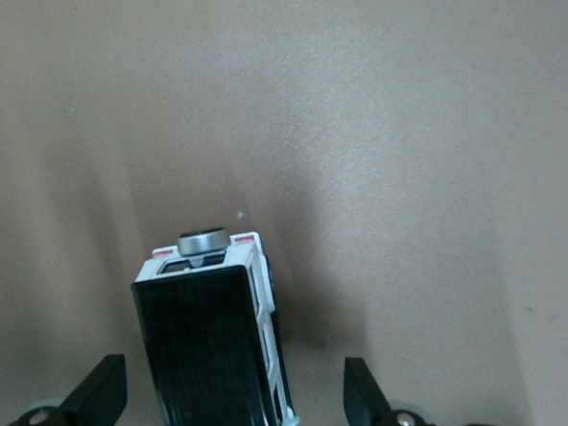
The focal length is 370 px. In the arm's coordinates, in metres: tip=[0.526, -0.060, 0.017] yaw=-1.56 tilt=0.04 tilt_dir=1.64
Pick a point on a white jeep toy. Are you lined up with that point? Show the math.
White jeep toy: pixel (211, 350)
Where the gripper would land: (238, 366)
Gap right in the image ≈ -0.006 m
Gap up in the image ≈ 0.023 m
Image right, in the arm's axes = (cos(yaw), sin(yaw)) = (cos(-1.56), sin(-1.56)) = (0.011, -1.000)
Image up, in the arm's axes = (-sin(yaw), cos(yaw)) = (1.000, 0.011)
Move = gap right · image right + gap up · image up = -0.006 · (0.011, -1.000) + 0.023 · (1.000, 0.011) = (0.023, 0.006) m
Target = tip + move = (0.526, -0.060) + (0.023, 0.006) = (0.549, -0.054) m
Distance to move = √(0.023² + 0.006²) = 0.024 m
Lined up (within 0.02 m)? 0.024 ≥ 0.02, so no
